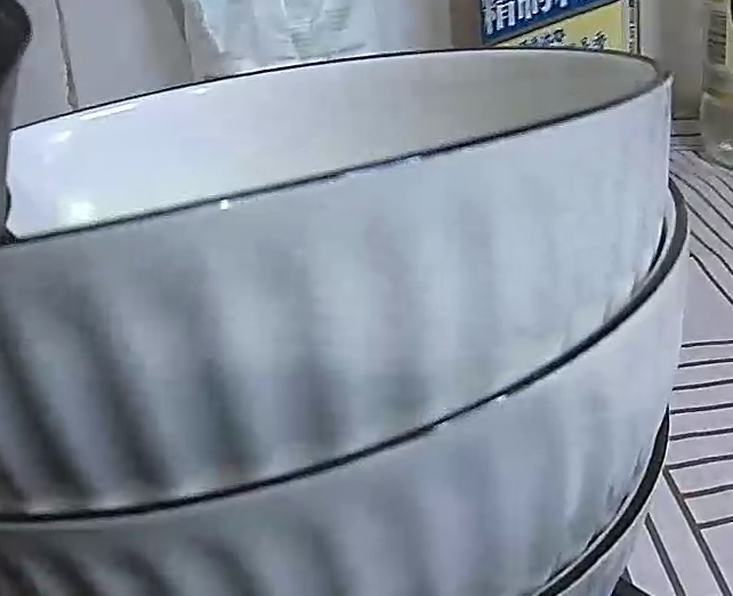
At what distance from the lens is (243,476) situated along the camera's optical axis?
64mm

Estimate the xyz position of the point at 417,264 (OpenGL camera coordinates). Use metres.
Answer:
(0.004, 0.002, -0.060)

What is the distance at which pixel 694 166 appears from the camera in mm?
397

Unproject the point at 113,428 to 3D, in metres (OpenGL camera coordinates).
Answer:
(-0.019, -0.010, -0.061)

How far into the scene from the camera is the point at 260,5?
0.375m

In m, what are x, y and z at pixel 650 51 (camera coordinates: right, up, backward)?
(0.163, 0.140, -0.450)

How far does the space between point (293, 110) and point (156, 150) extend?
2.7 centimetres

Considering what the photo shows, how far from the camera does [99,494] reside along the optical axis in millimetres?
64

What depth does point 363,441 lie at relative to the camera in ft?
0.213

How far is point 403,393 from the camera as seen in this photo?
0.064 m

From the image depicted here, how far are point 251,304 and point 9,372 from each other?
19mm

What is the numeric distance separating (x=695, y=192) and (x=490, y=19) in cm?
12.0

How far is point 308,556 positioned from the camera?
0.067 meters

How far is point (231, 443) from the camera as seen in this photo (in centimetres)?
6.2

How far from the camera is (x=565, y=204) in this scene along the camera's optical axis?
65 millimetres

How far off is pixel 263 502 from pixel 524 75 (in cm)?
9.9

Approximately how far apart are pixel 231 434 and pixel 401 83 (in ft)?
0.349
